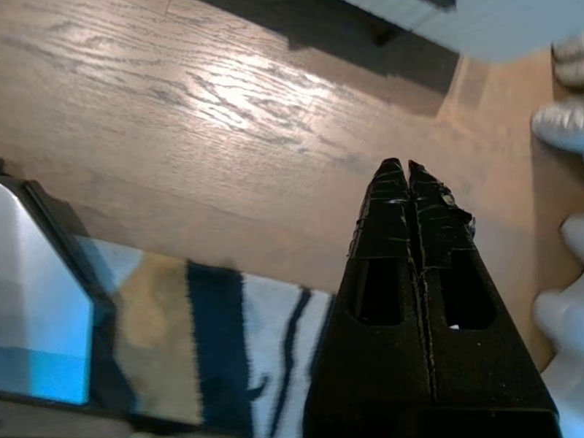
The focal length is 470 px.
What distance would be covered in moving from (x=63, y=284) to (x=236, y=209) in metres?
0.305

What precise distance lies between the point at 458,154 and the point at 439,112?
0.280 feet

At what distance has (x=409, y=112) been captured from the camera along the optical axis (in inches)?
32.08

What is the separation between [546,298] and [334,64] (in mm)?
610

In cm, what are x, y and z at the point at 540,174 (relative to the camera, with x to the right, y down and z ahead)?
(49.1, -8.7, 87.2)

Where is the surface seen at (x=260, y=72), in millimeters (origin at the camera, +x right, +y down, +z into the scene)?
(-49, -237, 770)

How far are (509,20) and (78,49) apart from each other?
606mm

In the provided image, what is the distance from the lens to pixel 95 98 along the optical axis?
29.25 inches

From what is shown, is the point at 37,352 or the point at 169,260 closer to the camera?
the point at 37,352

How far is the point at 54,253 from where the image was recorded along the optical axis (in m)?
0.533

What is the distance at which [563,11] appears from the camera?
18.86 inches

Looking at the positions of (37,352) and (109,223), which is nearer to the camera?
(37,352)

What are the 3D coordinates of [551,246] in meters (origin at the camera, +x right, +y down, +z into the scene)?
(0.526, 0.057, 0.895)

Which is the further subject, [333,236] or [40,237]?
[333,236]

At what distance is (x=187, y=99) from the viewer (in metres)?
0.760

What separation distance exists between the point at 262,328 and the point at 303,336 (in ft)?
0.235

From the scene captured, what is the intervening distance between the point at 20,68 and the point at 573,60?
3.011 feet

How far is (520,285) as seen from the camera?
89.1cm

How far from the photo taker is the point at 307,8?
0.769m

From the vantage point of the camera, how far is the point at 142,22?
739 mm

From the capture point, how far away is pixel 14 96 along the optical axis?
0.728 metres
